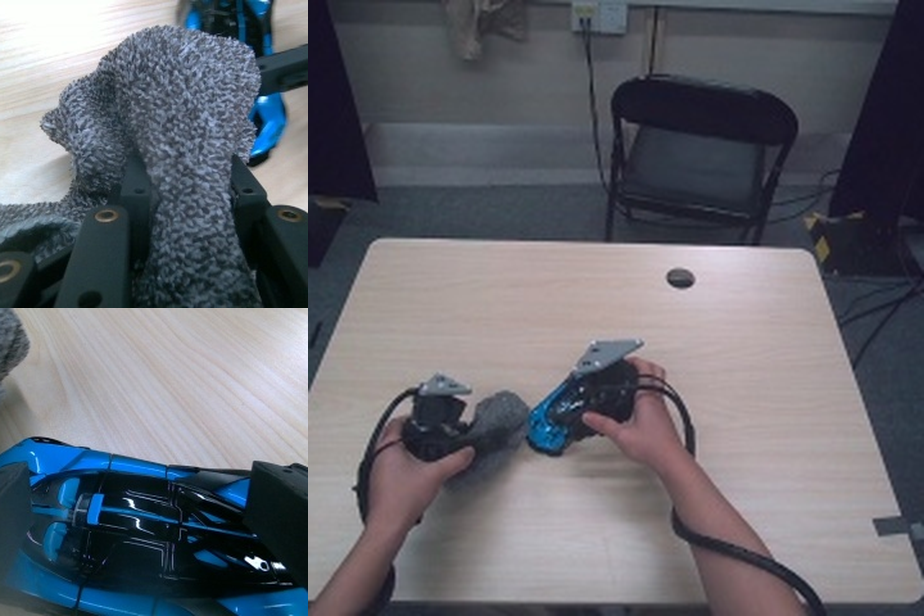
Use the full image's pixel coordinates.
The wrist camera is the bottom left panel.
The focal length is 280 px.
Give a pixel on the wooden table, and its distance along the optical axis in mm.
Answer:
[228, 385], 194 mm

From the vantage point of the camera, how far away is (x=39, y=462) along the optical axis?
0.10 m

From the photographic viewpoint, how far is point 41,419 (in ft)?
0.52

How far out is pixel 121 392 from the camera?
0.18 meters

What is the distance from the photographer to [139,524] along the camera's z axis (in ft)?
0.29

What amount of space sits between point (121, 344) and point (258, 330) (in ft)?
0.37

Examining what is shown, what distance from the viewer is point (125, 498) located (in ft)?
0.30

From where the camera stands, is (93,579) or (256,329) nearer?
(93,579)

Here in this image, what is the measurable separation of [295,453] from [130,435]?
93mm

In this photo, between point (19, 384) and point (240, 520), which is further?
point (19, 384)

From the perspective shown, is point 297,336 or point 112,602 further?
point 297,336

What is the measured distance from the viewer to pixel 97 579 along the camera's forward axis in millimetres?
81

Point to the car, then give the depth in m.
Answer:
[131,501], 0.093 m

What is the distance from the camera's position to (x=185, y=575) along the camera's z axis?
0.279ft

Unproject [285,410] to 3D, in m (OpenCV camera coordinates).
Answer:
(0.081, -0.032, 0.187)

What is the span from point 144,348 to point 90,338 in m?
0.04

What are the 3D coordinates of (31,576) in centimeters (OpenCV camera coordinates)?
(-3.7, 3.5, 8.1)

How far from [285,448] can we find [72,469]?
0.411 feet

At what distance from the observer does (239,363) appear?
208 millimetres
